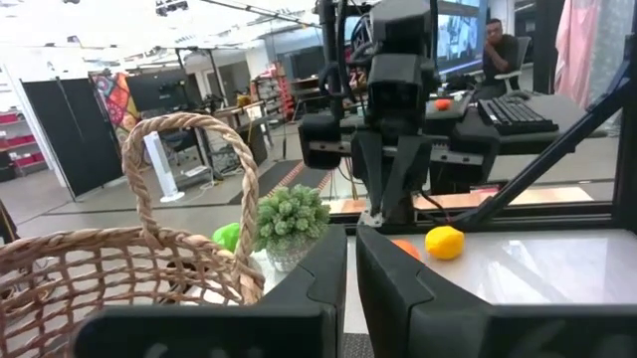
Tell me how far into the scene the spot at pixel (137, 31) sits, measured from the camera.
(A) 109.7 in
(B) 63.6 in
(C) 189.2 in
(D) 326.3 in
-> (C)
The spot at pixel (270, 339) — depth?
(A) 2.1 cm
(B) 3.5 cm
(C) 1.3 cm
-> (B)
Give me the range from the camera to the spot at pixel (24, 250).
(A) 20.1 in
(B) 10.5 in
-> (B)
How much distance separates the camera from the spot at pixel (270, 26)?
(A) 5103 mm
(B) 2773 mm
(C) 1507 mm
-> (A)
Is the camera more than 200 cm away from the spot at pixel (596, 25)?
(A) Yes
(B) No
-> (A)
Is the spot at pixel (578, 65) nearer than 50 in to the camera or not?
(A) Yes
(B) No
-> (B)
